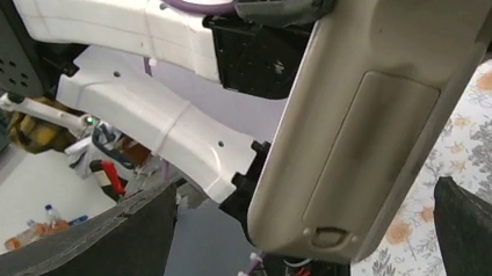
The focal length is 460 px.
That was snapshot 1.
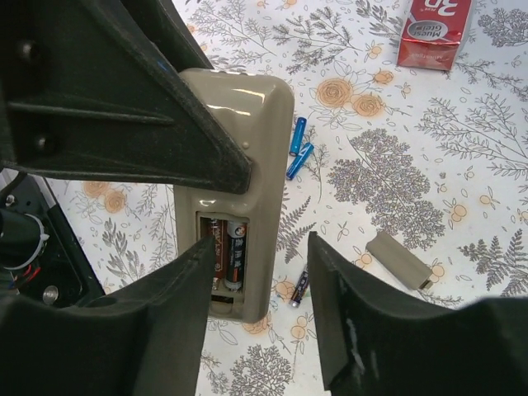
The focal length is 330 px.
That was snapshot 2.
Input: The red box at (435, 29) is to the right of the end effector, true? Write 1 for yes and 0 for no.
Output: 1
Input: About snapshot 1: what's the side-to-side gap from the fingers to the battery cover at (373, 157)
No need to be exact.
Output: Roughly 2 cm to the right.
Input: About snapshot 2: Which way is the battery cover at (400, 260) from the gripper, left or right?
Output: The answer is right.
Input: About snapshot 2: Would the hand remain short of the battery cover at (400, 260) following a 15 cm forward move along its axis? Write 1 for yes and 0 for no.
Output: 0
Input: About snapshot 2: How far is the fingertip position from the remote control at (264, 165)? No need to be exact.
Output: The fingertips are 4 cm from the remote control at (264, 165).
